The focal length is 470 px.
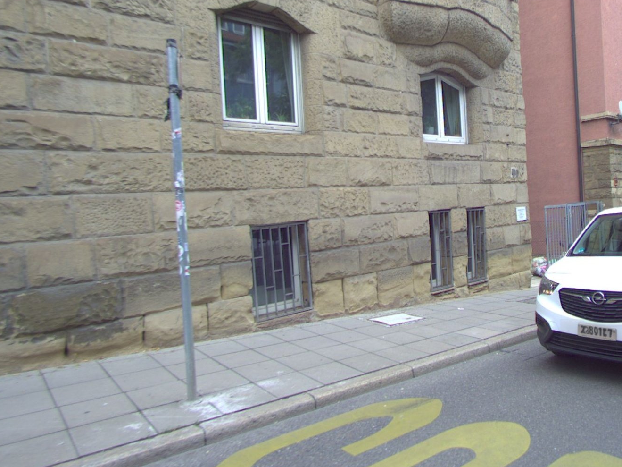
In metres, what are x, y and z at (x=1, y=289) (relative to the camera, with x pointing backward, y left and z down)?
(-5.00, 3.03, 0.52)

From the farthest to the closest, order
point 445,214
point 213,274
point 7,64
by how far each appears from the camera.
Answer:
point 445,214 → point 213,274 → point 7,64

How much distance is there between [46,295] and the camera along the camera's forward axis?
5.19 m

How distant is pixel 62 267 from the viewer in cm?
526

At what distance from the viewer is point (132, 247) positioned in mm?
5654

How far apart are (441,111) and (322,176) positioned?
5.24 meters

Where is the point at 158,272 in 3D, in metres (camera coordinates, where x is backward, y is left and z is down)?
(-5.84, 1.80, 0.44)

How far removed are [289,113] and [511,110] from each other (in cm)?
562

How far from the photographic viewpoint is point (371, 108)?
7783mm

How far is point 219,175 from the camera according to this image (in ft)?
20.5

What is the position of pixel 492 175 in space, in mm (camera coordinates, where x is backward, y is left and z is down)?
(-9638, -3891, -1175)

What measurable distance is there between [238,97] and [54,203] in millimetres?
2884

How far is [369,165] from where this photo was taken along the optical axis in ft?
25.2

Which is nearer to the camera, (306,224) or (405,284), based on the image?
(306,224)

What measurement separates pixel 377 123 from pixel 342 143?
0.86 metres

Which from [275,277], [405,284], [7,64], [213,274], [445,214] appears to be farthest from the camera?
[445,214]

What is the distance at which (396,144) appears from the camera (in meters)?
8.09

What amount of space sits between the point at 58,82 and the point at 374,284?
16.7ft

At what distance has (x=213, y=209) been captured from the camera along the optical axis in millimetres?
6186

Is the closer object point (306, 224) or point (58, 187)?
point (58, 187)

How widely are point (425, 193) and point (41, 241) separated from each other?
598 cm

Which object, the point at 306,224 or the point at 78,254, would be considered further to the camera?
the point at 306,224

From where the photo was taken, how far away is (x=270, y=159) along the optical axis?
669 cm
